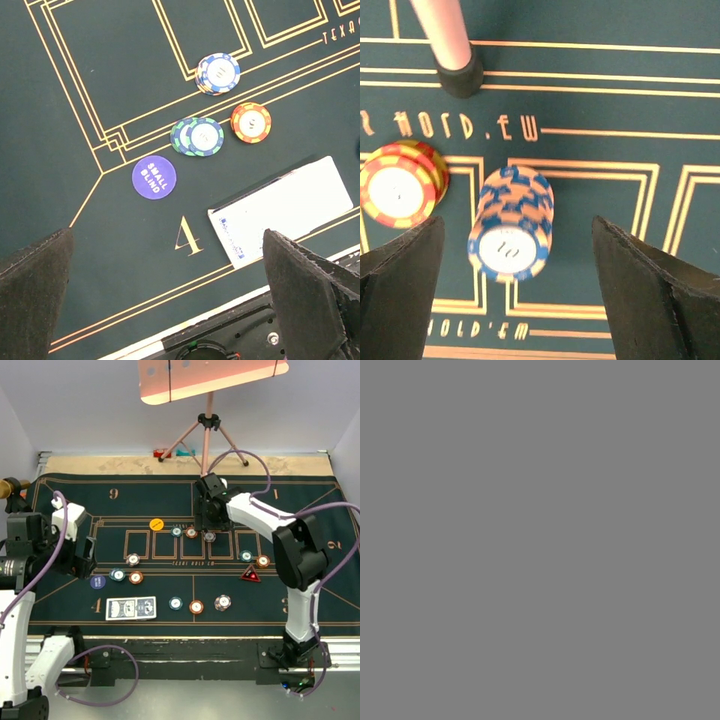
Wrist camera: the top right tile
Based on this wrist cam shot, is the tripod leg at (x=451, y=45) left of where the TCP is now? Return a boolean. true
How far in the gripper's pointing direction does the tripod leg at (x=451, y=45) lie beyond the fingertips? 2.9 centimeters
